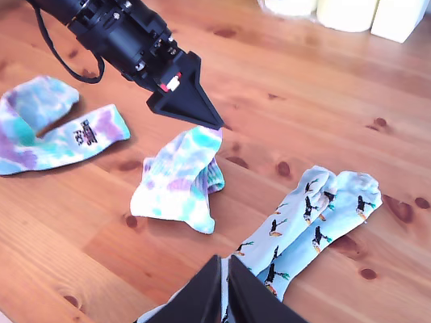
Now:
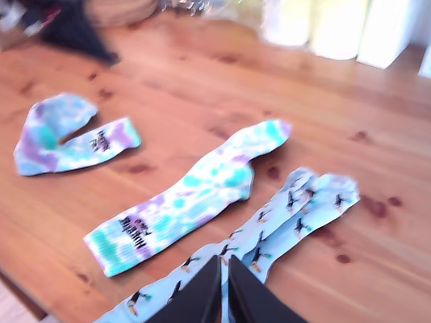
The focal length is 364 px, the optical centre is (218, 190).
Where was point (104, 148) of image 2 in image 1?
[90, 140]
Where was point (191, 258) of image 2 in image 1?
hidden
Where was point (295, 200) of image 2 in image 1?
[313, 207]
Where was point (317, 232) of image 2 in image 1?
[338, 242]
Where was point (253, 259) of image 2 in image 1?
[268, 279]
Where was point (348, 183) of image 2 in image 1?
[370, 183]
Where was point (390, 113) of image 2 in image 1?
[410, 96]
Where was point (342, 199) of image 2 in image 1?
[366, 203]
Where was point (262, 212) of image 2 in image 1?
[275, 221]
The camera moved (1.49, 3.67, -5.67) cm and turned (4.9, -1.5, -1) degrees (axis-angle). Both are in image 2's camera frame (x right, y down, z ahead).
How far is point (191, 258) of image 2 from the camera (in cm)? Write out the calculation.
Same point in image 1: hidden, so can't triangulate
Depth by eye ≈ 37.8 cm
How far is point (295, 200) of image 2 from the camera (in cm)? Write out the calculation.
Same point in image 1: (313, 207)
Lens distortion: small
Without the rotation = (313, 207) rotated by (-4.9, 1.5, 1) degrees = (323, 240)
Shift in y = 240 − 200 = 40 px
Pixels from centre = 240 − 190 = 50 px
Depth = (focal length × move down − pixels from centre × move ahead) ÷ shift = (364 × 3.67 − 50 × (-5.67)) ÷ 40 = (1335.88 − (-283.5)) ÷ 40 = 1619.38 ÷ 40 = 40.5 cm
